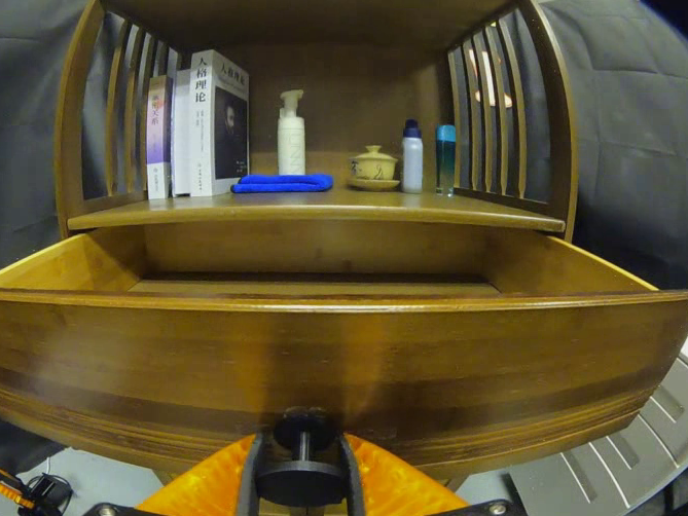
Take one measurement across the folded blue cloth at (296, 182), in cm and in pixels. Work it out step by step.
Actual size ≈ 14.7 cm
Edges: (233, 184), (333, 181)
Size in pixels = √((333 − 233)² + (184 − 181)²) = 100 px
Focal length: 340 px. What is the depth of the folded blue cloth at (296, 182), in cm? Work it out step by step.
Distance from the camera = focal length × actual size ÷ size in pixels = 340 × 14.7 ÷ 100 = 50.0 cm
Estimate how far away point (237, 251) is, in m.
0.446
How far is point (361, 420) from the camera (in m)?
0.145
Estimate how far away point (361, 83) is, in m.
0.507
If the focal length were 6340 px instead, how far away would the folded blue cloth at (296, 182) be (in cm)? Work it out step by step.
Distance from the camera = focal length × actual size ÷ size in pixels = 6340 × 14.7 ÷ 100 = 932.0 cm
